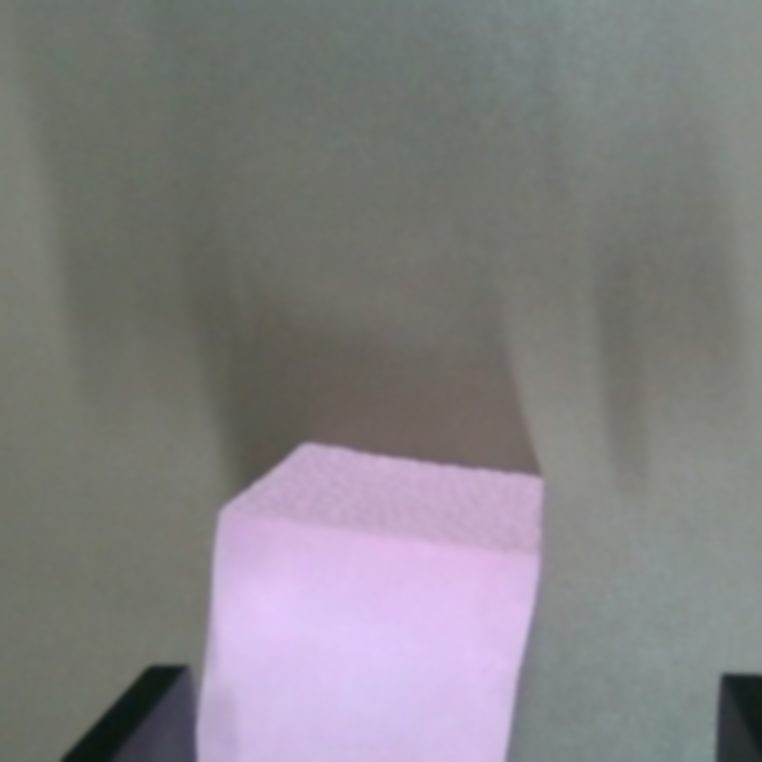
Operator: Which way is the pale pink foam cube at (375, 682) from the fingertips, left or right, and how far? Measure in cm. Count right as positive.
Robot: -1.5
